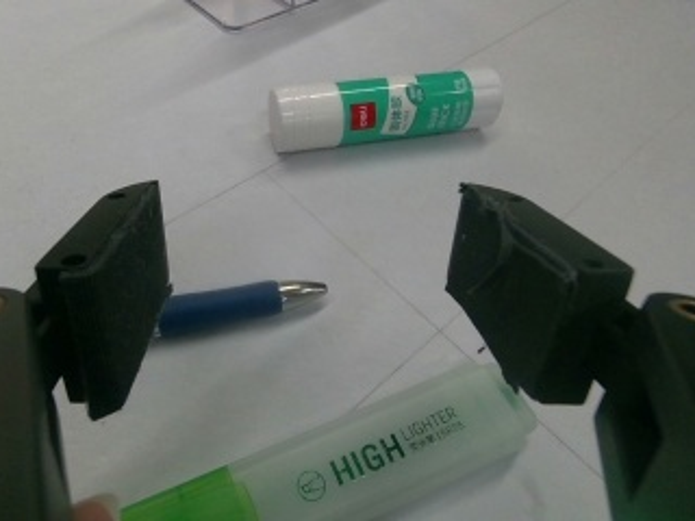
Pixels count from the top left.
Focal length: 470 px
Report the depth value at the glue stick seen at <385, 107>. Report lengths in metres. 0.187 m.
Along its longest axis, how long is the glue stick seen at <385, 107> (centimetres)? 9.8 cm.
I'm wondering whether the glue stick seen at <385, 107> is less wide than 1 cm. No.
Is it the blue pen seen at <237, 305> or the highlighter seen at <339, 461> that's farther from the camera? The blue pen.
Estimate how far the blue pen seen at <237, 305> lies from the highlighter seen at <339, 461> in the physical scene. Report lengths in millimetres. 55 mm.
